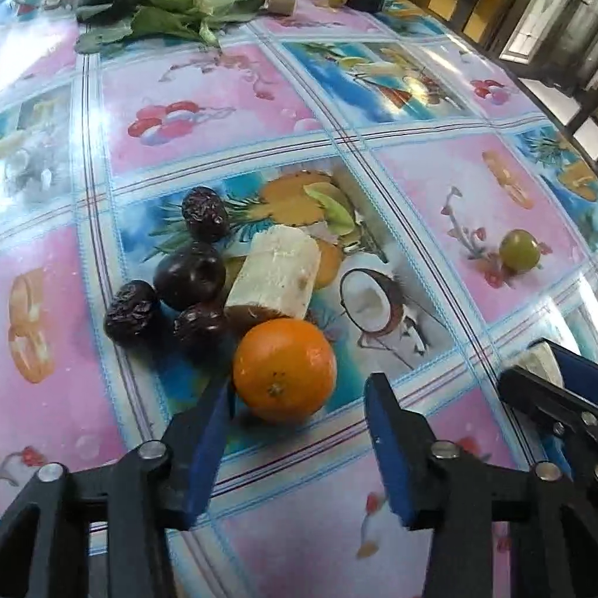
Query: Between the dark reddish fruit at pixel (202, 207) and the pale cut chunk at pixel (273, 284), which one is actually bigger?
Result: pale cut chunk
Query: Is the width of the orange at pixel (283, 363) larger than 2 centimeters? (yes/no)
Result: Yes.
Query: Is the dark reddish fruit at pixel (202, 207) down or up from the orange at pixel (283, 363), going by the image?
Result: up
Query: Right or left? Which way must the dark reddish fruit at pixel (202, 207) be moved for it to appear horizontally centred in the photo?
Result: right
